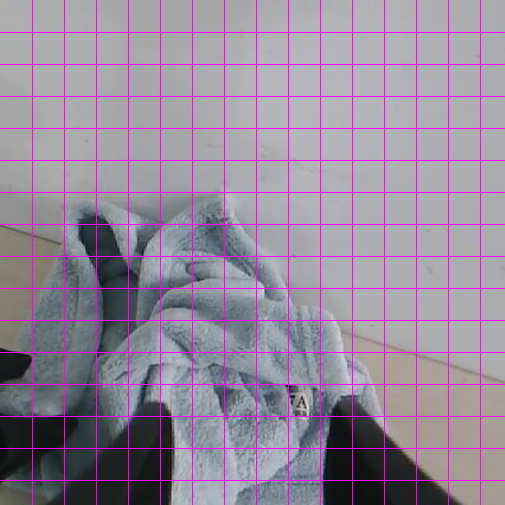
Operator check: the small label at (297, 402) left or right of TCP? right
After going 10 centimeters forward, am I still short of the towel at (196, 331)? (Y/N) Y.
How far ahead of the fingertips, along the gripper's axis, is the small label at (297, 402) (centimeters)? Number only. 26.3
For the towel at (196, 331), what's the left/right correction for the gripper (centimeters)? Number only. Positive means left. +3.2
